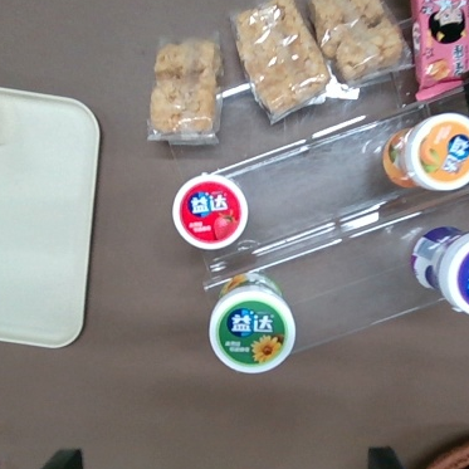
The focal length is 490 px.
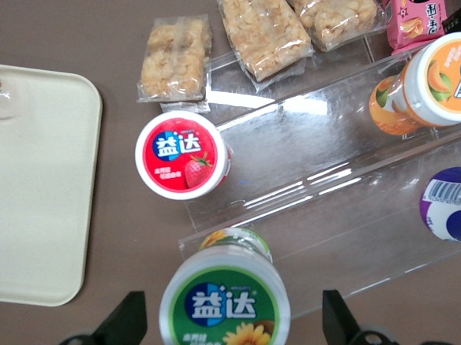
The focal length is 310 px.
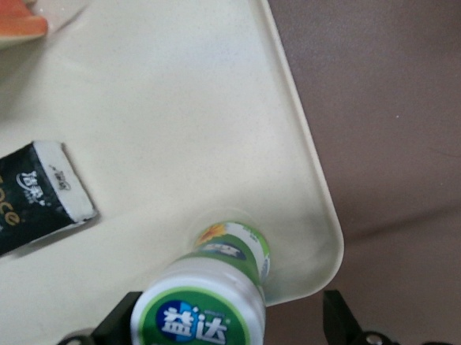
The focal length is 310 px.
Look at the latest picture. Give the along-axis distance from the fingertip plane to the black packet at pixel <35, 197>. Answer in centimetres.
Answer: 2.8
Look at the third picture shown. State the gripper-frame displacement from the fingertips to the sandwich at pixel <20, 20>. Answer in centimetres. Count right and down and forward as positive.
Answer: (-12.4, -14.6, 3.5)
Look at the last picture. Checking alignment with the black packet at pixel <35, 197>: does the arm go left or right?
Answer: left
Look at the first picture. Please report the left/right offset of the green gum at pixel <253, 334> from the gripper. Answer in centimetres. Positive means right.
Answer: 0.4
